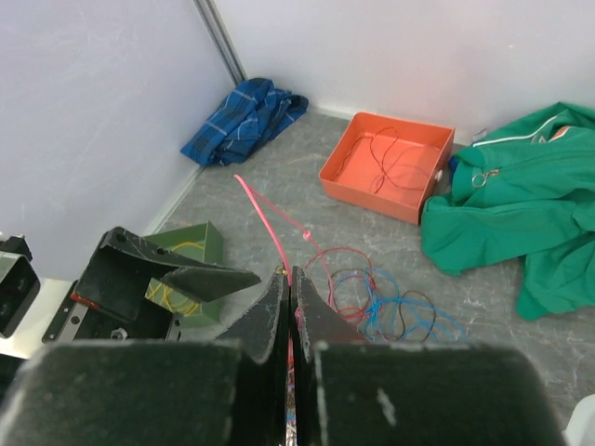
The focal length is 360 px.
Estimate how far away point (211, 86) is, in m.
0.895
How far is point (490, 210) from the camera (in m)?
0.519
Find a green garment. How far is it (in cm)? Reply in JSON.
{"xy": [519, 200], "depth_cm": 51.4}
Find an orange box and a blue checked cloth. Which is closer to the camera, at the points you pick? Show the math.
Orange box: pixel (385, 163), depth: about 73.2 cm
Blue checked cloth: pixel (257, 111), depth: about 83.3 cm
Compare the depths: 73.2 < 83.3
Closer to the camera: orange box
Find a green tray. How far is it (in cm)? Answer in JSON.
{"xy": [205, 236], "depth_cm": 67.6}
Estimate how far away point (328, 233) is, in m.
0.687
